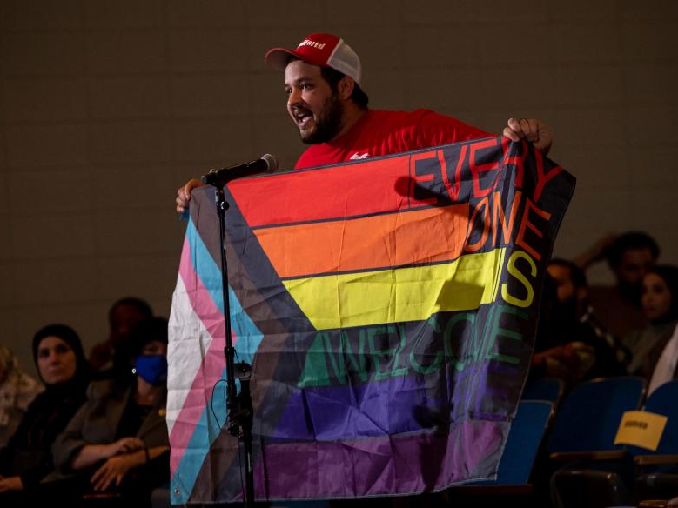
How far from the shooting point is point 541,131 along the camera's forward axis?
517cm

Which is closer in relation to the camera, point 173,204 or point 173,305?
point 173,305

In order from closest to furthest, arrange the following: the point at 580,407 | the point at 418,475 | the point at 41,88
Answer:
1. the point at 418,475
2. the point at 580,407
3. the point at 41,88

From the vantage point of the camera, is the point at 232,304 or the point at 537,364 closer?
the point at 232,304

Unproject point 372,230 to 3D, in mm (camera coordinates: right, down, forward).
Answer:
(90, -64, 5410)

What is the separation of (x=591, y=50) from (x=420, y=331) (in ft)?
27.3

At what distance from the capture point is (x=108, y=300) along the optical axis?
1256 centimetres

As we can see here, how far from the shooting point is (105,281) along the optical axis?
1256 centimetres

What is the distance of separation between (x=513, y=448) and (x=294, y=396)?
2.19 metres

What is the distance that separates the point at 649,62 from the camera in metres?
13.3

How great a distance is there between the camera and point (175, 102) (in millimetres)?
12727

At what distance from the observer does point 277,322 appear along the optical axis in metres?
5.59

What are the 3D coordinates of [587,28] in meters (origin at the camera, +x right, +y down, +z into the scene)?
(1.62, -1.47, 13.23)

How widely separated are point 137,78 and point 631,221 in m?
3.27

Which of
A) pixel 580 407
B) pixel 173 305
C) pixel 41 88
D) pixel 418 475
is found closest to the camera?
pixel 418 475

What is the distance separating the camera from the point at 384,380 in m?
5.20

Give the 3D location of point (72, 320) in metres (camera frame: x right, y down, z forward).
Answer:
(-1.63, 0.41, 12.44)

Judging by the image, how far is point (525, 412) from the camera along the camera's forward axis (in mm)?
7765

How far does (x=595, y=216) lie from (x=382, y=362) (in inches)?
312

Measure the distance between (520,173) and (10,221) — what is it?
7.76 m

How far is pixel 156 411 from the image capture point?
29.5 feet

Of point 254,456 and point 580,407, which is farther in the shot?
point 580,407

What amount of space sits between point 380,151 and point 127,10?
704 cm
